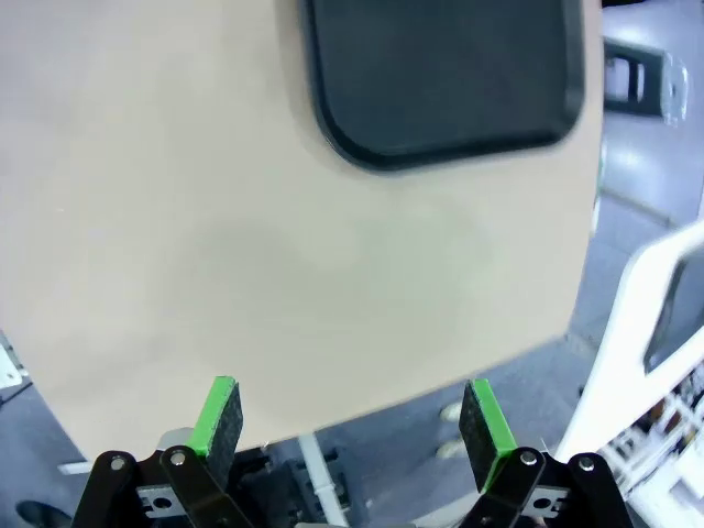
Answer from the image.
Query: Estimate the distance between the camera and point (106, 405). (in mm) Just the number.
Result: 293
Query: distance from camera to point (403, 234) in mm? Just the number.
Result: 324
Query: Depth reading at point (591, 278) in mm? Just the number.
Result: 1884
Query: Is point (582, 480) more in the foreground than point (505, 229)? (yes/no)
Result: yes
Query: Estimate the true distance between point (350, 374) and point (591, 278). (in mm) Just the number.
Result: 1985
Query: the depth at point (350, 374) in mm? Just the number.
Result: 372
Query: What's the depth of point (498, 165) in this frame in mm? Just the number.
Result: 330
